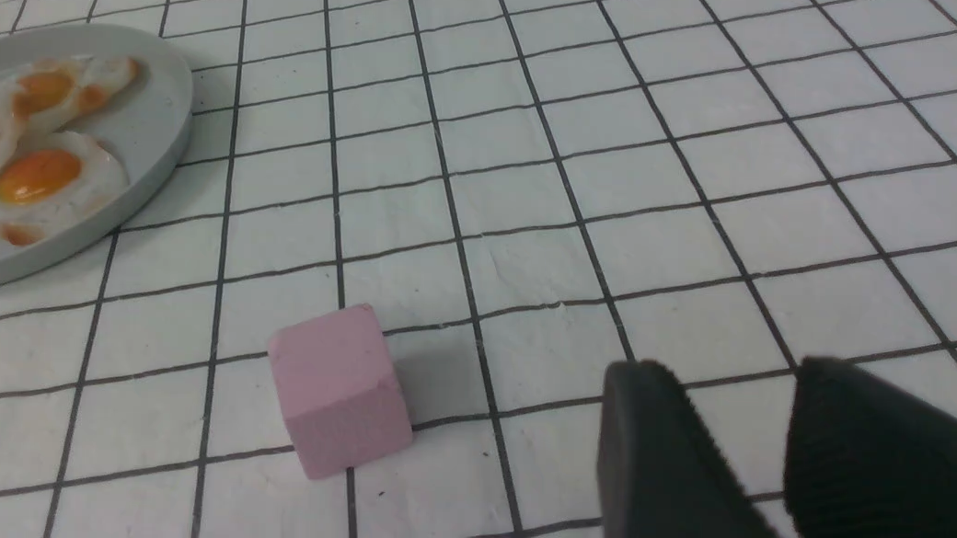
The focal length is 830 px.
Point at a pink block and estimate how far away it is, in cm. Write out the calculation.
Position in the image: (345, 415)
Edge pixels: (313, 318), (361, 462)
Size in pixels = sqrt((361 - 313)**2 + (462 - 318)**2) = 152 px
Physical size ~ 4.7 cm
Depth = focal length * physical size / size in pixels = 830 * 4.7 / 152 = 25.7 cm
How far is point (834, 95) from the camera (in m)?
0.355
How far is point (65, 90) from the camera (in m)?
0.427
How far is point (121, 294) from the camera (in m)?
0.333
